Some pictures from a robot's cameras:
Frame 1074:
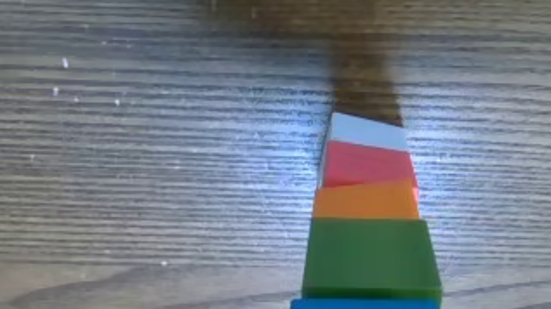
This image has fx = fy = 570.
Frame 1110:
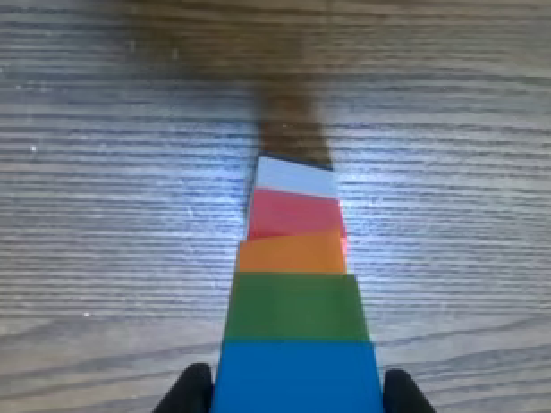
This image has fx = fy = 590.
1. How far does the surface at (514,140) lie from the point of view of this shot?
~192 millimetres
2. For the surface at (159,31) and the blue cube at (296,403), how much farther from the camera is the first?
~96 millimetres
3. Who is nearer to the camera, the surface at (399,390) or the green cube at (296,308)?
the surface at (399,390)
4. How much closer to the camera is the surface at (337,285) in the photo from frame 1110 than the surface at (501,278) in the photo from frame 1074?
98 millimetres
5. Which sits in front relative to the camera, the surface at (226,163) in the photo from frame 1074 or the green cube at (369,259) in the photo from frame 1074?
the green cube at (369,259) in the photo from frame 1074
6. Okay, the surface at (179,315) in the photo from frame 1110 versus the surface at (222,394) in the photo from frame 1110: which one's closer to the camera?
the surface at (222,394) in the photo from frame 1110
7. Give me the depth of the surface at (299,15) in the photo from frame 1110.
~177 millimetres
